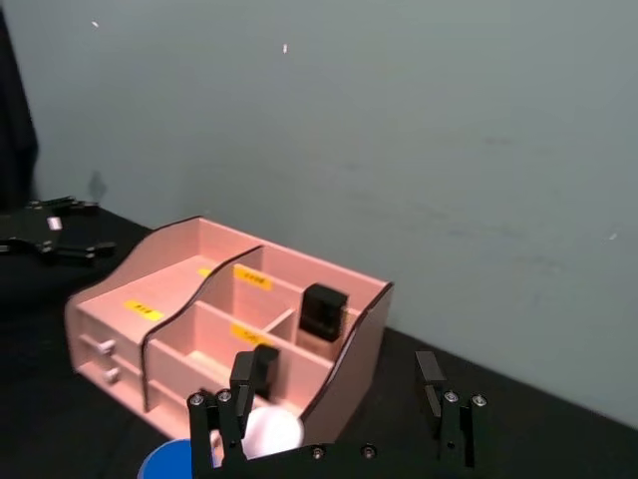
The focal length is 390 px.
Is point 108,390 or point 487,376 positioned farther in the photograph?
point 487,376

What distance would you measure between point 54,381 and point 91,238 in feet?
1.29

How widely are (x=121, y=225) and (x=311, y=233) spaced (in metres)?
0.44

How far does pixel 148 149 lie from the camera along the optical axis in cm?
75.3

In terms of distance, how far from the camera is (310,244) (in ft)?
2.06

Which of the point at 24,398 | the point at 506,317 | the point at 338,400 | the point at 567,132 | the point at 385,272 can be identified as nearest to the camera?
the point at 338,400

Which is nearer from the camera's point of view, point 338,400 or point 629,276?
point 338,400

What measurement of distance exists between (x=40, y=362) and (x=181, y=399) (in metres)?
0.20

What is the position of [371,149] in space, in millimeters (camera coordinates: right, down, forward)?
(74, -123, 532)

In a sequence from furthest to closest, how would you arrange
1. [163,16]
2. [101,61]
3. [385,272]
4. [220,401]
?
[101,61]
[163,16]
[385,272]
[220,401]

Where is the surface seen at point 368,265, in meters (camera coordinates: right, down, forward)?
(0.077, 0.039, 0.584)

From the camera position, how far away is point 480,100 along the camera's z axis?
44.9 centimetres

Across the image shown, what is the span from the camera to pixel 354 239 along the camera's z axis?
58.4cm

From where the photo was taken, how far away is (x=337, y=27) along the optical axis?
19.93 inches

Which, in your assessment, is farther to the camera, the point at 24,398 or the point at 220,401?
the point at 24,398

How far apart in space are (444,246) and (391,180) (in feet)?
0.37

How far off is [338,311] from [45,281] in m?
0.48

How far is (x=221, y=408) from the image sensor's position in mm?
134

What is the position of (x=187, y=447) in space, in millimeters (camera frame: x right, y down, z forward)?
(-99, 160, 299)

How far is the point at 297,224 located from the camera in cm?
62.7

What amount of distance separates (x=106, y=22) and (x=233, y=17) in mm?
300

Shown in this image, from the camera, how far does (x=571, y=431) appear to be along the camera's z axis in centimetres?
43.3

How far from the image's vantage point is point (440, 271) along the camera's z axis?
0.53 m
